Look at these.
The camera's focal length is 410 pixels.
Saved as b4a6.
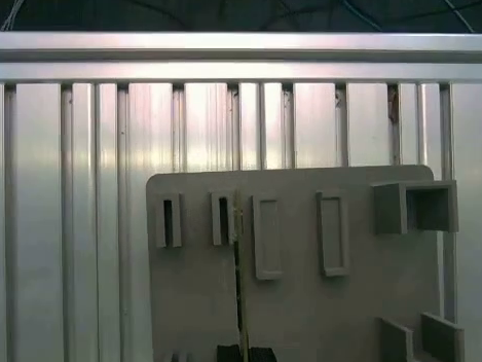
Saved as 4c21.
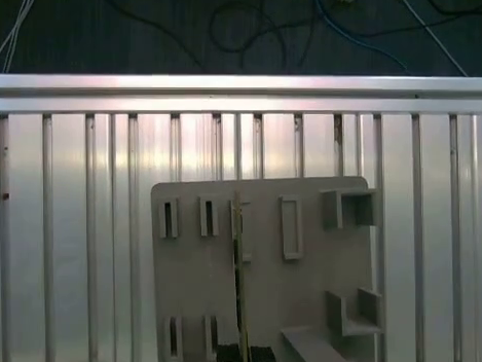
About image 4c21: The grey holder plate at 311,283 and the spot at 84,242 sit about 21.5 cm from each other.
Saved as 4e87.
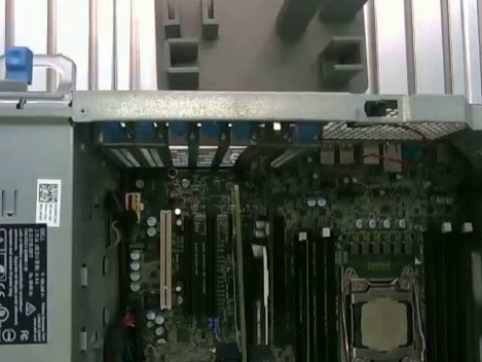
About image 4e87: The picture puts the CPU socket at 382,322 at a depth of 36.9 cm.
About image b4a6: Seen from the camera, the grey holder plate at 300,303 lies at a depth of 28.4 cm.
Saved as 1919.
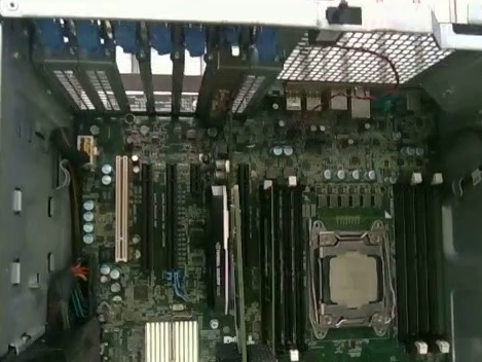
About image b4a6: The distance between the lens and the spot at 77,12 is 109.9 cm.
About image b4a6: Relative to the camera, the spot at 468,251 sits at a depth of 30.8 cm.
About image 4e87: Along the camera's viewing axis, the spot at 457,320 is 38.4 cm out.
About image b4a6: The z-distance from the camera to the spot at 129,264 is 28.3 cm.
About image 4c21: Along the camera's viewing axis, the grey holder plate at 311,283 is 38.3 cm out.
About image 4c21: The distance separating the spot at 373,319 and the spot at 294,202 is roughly 12.4 cm.
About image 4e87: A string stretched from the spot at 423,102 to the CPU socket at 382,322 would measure 21.6 cm.
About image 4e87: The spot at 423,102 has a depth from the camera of 24.2 cm.
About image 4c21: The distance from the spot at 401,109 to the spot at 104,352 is 37.0 cm.
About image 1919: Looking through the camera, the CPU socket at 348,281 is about 35.3 cm away.
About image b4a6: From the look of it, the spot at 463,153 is 31.5 cm from the camera.
